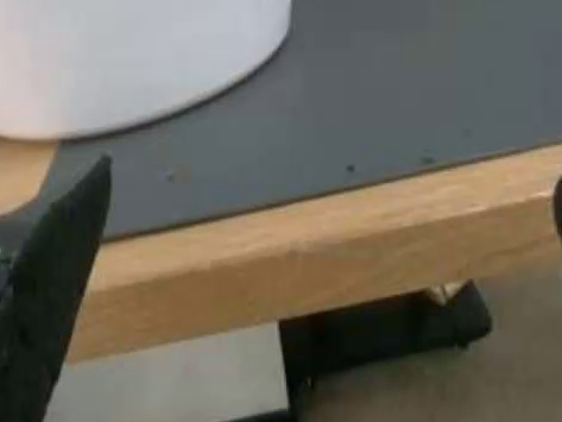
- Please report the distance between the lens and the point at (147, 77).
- 25.7 centimeters
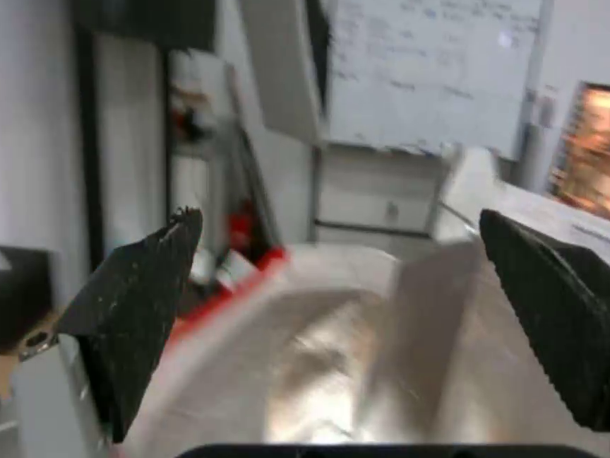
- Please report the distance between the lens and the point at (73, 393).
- 6.5 centimeters
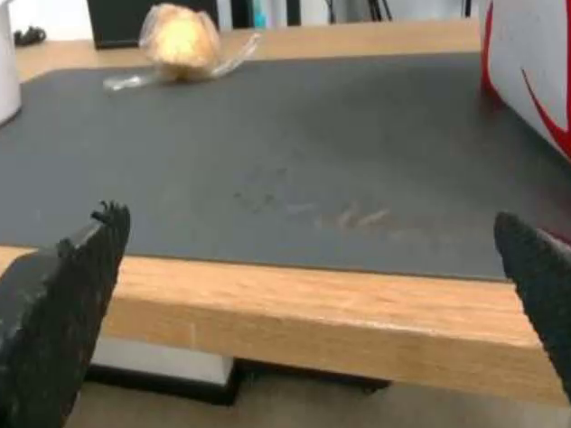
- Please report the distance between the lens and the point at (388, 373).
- 21.0 centimeters
